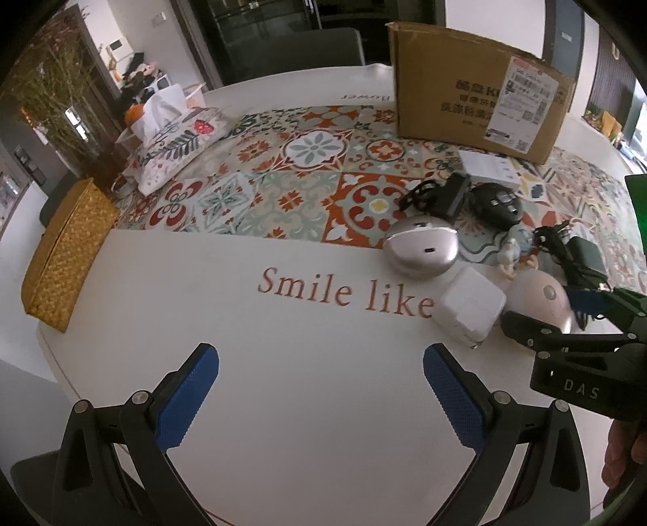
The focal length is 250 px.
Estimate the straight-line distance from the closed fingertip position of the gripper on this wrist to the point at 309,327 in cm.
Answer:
6.0

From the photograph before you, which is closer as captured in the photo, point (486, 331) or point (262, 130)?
point (486, 331)

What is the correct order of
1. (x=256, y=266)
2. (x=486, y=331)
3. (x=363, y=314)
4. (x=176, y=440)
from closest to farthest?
(x=176, y=440) < (x=486, y=331) < (x=363, y=314) < (x=256, y=266)

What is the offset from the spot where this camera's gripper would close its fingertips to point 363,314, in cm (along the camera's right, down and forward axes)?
(3.3, -0.5, 5.6)

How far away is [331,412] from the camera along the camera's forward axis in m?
0.16

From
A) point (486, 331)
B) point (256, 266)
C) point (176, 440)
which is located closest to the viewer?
point (176, 440)

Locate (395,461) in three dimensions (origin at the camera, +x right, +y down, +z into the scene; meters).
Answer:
(0.052, 0.129, 0.132)

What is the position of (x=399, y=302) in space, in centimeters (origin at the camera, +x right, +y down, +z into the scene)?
(6.1, 2.1, 18.5)

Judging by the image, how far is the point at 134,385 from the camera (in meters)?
0.19

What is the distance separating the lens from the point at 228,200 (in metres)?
0.28

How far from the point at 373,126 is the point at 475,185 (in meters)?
0.17

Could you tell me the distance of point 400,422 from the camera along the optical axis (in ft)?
0.48

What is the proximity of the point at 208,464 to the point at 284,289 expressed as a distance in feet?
0.56

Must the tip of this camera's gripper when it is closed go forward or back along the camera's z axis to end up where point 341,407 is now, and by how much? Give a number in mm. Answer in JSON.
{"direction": "forward", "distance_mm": 27}

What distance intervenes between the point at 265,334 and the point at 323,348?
0.160 ft

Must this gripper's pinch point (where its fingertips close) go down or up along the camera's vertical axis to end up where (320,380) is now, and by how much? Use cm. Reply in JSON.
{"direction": "down", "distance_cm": 4.1}

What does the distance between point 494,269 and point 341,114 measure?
12.61 inches

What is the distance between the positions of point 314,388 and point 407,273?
110mm

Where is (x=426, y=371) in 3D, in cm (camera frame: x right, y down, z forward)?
(5.0, 4.6, 10.5)

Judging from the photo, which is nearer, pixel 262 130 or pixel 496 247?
pixel 496 247

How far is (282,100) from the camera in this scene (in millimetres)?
413

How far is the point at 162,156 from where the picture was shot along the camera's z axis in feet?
0.99

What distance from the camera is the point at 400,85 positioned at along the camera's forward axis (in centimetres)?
20.4

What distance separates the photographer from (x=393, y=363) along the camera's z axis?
0.544 ft

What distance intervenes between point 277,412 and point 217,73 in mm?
2035

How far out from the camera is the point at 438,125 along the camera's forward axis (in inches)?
9.31

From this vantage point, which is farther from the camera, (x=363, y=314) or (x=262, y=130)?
(x=262, y=130)
